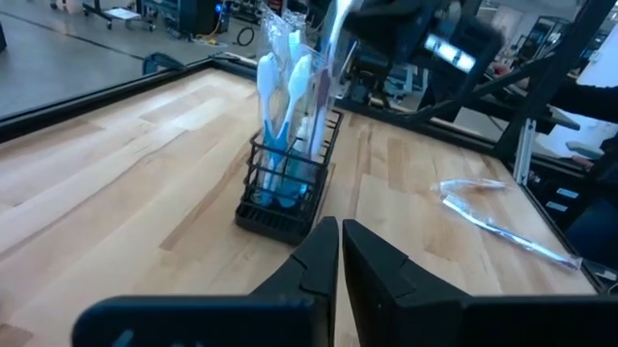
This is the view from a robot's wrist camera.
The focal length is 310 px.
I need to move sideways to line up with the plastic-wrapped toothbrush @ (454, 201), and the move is 20.7 centimetres right.
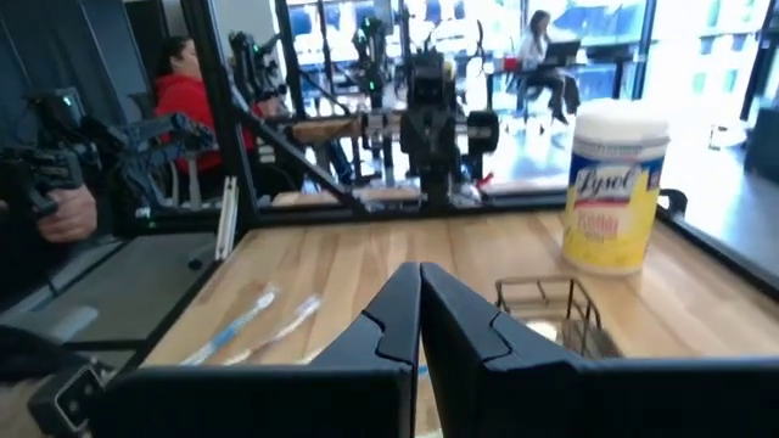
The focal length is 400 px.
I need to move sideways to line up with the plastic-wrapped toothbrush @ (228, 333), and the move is 20.2 centimetres left.
